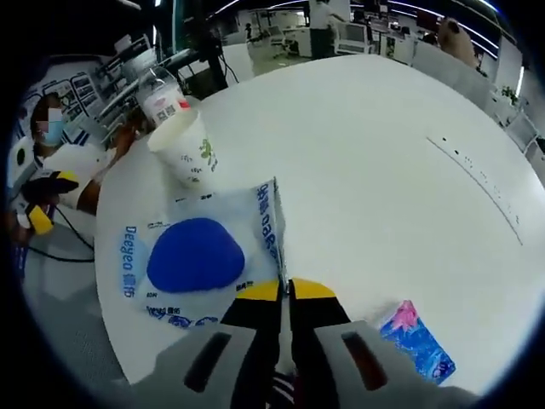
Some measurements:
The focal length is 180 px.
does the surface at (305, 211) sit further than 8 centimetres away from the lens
yes
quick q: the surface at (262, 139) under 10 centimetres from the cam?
no
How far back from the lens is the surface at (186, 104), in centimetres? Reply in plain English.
In camera coordinates, the surface at (186, 104) has a depth of 19.7 centimetres.
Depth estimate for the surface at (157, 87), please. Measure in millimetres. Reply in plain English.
From the lens, the surface at (157, 87) is about 149 millimetres away.
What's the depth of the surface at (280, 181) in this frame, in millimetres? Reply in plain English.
The depth of the surface at (280, 181) is 195 millimetres.
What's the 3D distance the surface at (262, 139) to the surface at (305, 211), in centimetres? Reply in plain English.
The estimated distance from the surface at (305, 211) to the surface at (262, 139) is 13.0 centimetres.
